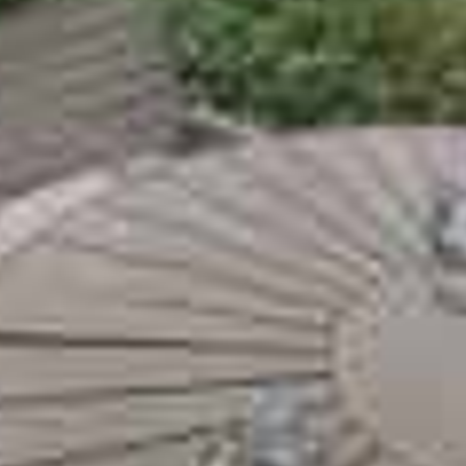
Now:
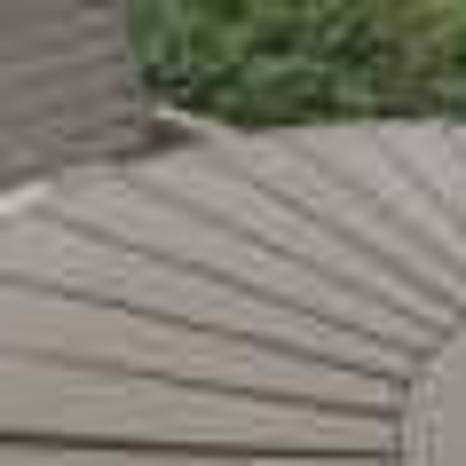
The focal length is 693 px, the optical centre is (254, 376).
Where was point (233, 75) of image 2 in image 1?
[264, 67]
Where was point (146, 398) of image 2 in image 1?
[174, 319]
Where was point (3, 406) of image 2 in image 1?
[84, 325]
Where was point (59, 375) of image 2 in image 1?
[119, 306]
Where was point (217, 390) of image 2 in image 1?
[219, 315]
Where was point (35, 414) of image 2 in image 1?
[104, 329]
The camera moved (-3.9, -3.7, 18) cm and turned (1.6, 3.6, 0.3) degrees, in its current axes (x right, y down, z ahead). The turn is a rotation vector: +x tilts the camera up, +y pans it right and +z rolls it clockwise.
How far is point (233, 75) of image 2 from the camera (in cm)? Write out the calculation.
Same point in image 1: (264, 67)
Lens distortion: too large to triangulate
Estimated depth ≈ 223.8 cm
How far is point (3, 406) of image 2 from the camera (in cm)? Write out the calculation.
Same point in image 1: (84, 325)
Lens distortion: too large to triangulate
Estimated depth ≈ 30.3 cm
